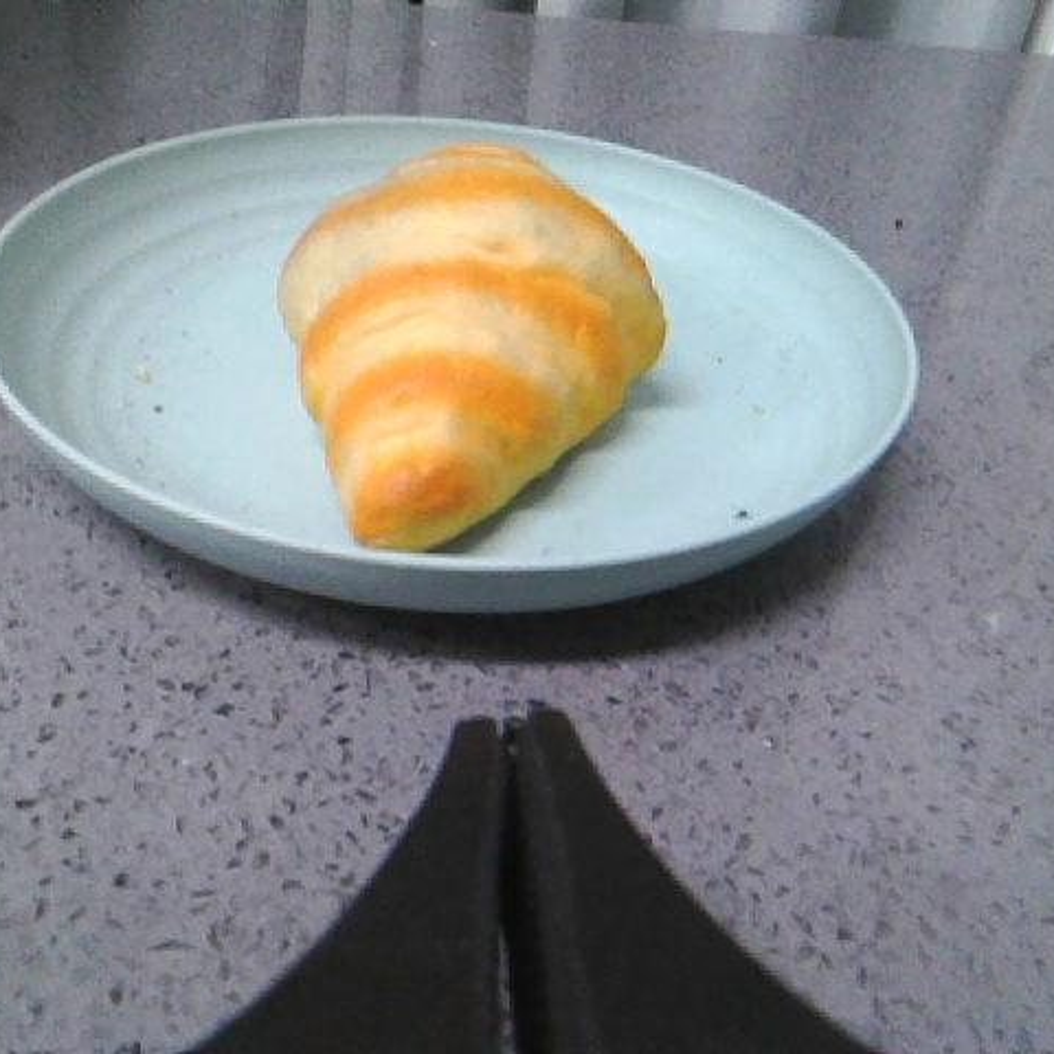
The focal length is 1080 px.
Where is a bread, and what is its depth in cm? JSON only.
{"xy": [475, 319], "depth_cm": 20.5}
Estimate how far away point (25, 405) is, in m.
0.20
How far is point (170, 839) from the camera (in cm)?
15.4
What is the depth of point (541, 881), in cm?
8.3
